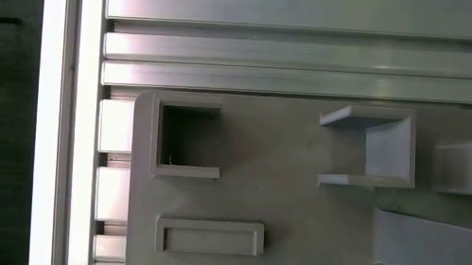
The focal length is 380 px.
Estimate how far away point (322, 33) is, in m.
0.227
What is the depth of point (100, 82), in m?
0.224
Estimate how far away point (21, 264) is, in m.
1.062
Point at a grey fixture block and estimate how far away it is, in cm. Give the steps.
Pixel: (388, 130)
Edge pixels: (366, 185), (368, 106)
Span in pixels = √((368 − 366)² + (185 − 106)²) = 79 px
Actual span ≈ 3.8 cm
Depth = focal length × actual span / span in pixels = 380 × 3.8 / 79 = 18.3 cm
